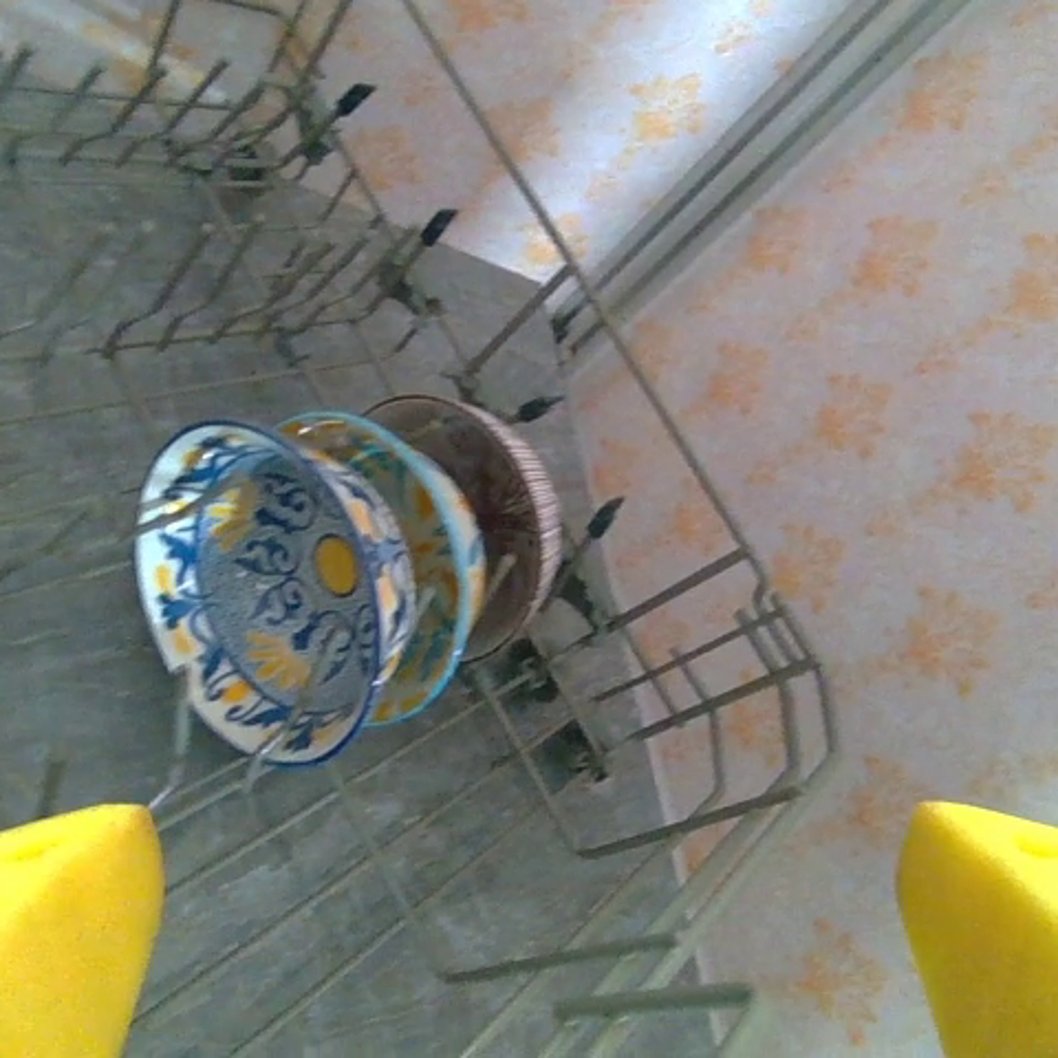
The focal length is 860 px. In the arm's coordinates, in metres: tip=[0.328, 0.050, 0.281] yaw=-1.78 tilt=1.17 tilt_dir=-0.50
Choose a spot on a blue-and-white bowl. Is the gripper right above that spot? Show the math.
Blue-and-white bowl: pixel (267, 583)
Where the gripper would land: (59, 1040)
Error right in the image ≈ 0.022 m
Error up in the image ≈ 0.155 m
Image right, in the arm's axes = (cos(yaw), sin(yaw)) = (cos(-1.78), sin(-1.78)) = (-0.208, -0.978)
Image up, in the arm's axes = (-sin(yaw), cos(yaw)) = (0.978, -0.208)
Move = error right × image right + error up × image up = 0.022 × (-0.208, -0.978) + 0.155 × (0.978, -0.208) = (0.147, -0.054) m
New position = tip + move = (0.328, 0.050) + (0.147, -0.054) = (0.475, -0.004) m
Distance to move = √(0.147² + (-0.054)²) = 0.157 m
Lined up (within 0.02 m)? 0.157 ≥ 0.02, so no
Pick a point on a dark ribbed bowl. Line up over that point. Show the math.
Dark ribbed bowl: pixel (521, 497)
Where the gripper would land: (59, 1040)
Error right in the image ≈ 0.089 m
Error up in the image ≈ 0.175 m
Image right, in the arm's axes = (cos(yaw), sin(yaw)) = (cos(-1.78), sin(-1.78)) = (-0.208, -0.978)
Image up, in the arm's axes = (-sin(yaw), cos(yaw)) = (0.978, -0.208)
Move = error right × image right + error up × image up = 0.089 × (-0.208, -0.978) + 0.175 × (0.978, -0.208) = (0.153, -0.123) m
New position = tip + move = (0.328, 0.050) + (0.153, -0.123) = (0.481, -0.073) m
Distance to move = √(0.153² + (-0.123)²) = 0.196 m
Lined up already (within 0.02 m)? 0.196 ≥ 0.02, so no
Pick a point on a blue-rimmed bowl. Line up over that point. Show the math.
Blue-rimmed bowl: pixel (437, 558)
Where the gripper would land: (59, 1040)
Error right in the image ≈ 0.061 m
Error up in the image ≈ 0.142 m
Image right, in the arm's axes = (cos(yaw), sin(yaw)) = (cos(-1.78), sin(-1.78)) = (-0.208, -0.978)
Image up, in the arm's axes = (-sin(yaw), cos(yaw)) = (0.978, -0.208)
Move = error right × image right + error up × image up = 0.061 × (-0.208, -0.978) + 0.142 × (0.978, -0.208) = (0.126, -0.089) m
New position = tip + move = (0.328, 0.050) + (0.126, -0.089) = (0.454, -0.039) m
Distance to move = √(0.126² + (-0.089)²) = 0.154 m
Lined up already (within 0.02 m)? 0.154 ≥ 0.02, so no
